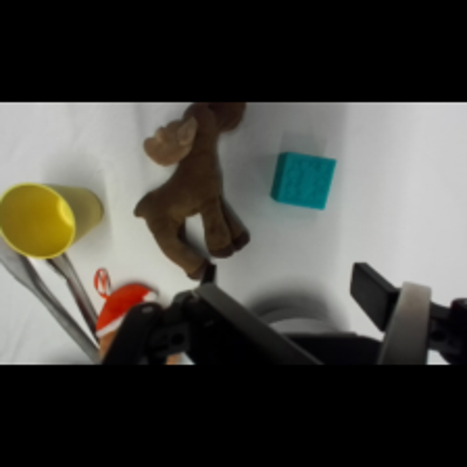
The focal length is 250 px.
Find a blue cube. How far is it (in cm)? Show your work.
Pixel: (303, 180)
Edges: (298, 206), (308, 156)
Size in the image = sqrt((308 - 298)^2 + (206 - 156)^2) = 51 px
Actual size ≈ 5.2 cm
Depth = focal length * actual size / size in the image = 250 * 5.2 / 51 = 25.5 cm
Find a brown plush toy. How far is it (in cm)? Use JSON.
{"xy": [194, 188], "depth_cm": 27.4}
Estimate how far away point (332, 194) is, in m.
0.32
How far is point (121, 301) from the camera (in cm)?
32.5
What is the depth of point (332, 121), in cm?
30.5
